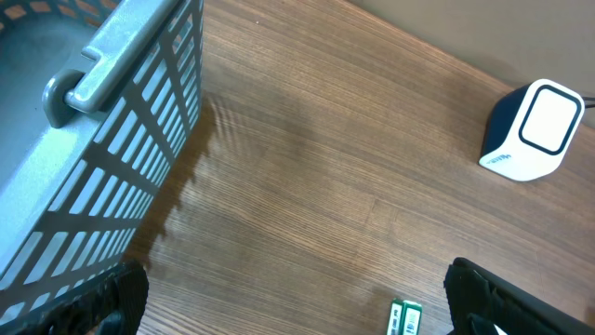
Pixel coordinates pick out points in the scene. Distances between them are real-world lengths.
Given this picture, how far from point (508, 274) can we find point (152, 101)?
49.9 centimetres

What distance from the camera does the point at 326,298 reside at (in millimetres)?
374

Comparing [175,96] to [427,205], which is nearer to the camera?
[175,96]

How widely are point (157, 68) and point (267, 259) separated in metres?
0.264

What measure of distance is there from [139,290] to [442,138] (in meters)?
0.461

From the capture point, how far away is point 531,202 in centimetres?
46.3

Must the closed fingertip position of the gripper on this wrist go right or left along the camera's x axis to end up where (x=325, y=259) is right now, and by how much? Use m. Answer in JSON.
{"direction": "right", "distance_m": 0.036}

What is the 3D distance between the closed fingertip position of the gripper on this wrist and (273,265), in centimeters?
28.9

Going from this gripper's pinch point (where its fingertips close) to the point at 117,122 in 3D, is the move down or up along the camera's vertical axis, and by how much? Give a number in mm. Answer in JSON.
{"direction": "up", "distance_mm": 56}

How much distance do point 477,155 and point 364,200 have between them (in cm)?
20.2

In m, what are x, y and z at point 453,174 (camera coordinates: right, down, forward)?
(0.230, 0.009, 0.447)

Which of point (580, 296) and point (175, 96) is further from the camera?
point (580, 296)

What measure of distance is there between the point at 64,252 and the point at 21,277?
1.15 inches

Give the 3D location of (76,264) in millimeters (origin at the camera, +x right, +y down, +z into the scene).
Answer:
(-132, 57, 178)

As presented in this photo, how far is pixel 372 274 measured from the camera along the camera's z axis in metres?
0.392

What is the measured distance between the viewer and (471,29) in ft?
1.467

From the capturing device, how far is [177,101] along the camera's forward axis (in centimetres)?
24.4

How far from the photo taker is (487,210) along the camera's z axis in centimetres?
44.5

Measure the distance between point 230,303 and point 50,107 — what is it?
30.9 centimetres

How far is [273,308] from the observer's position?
360 millimetres

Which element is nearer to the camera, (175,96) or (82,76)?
(82,76)

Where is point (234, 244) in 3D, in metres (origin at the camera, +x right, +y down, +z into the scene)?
(-0.077, 0.092, 0.367)

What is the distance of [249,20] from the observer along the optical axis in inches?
17.27

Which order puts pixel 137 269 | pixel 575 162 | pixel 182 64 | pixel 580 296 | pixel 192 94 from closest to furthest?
pixel 137 269 → pixel 182 64 → pixel 192 94 → pixel 580 296 → pixel 575 162

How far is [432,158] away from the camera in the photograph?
0.446 metres

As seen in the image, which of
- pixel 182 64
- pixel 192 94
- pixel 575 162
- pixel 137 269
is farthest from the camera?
pixel 575 162

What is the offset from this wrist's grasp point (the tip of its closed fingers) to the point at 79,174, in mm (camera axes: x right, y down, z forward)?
(-92, -31, 32)
